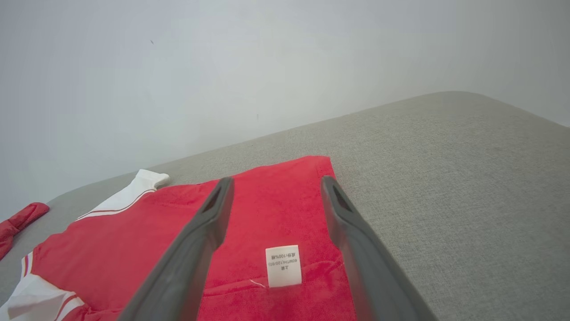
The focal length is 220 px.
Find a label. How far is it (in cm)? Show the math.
Pixel: (282, 265)
Edges: (281, 246), (285, 285)
Size in the image = sqrt((285 - 281)**2 + (285 - 246)**2) = 39 px
Real size ~ 2.8 cm
Depth = focal length * real size / size in the image = 220 * 2.8 / 39 = 15.8 cm
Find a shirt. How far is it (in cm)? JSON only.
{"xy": [282, 205], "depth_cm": 23.1}
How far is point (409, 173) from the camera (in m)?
0.233
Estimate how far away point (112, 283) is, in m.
0.219
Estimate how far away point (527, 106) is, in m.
0.524
